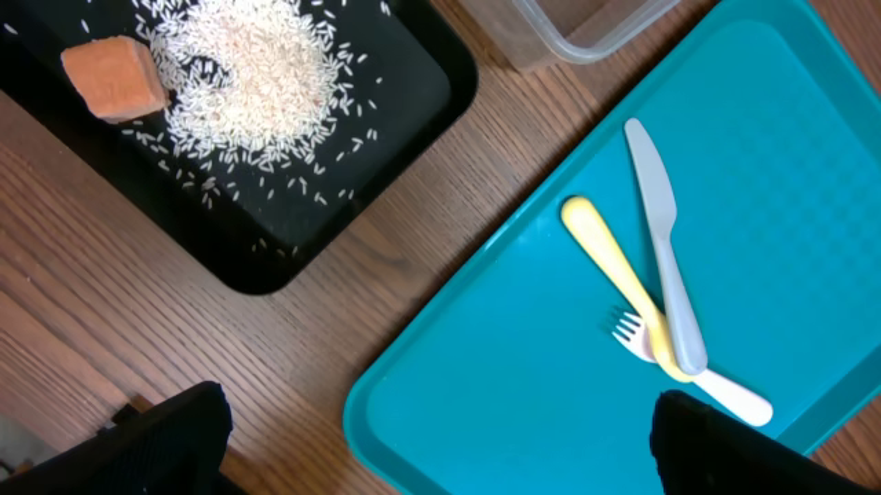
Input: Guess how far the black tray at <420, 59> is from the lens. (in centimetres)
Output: 27.1 cm
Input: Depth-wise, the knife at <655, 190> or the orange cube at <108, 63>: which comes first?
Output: The orange cube
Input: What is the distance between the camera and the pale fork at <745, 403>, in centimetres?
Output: 33.5 cm
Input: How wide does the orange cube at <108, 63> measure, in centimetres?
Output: 4.0 cm
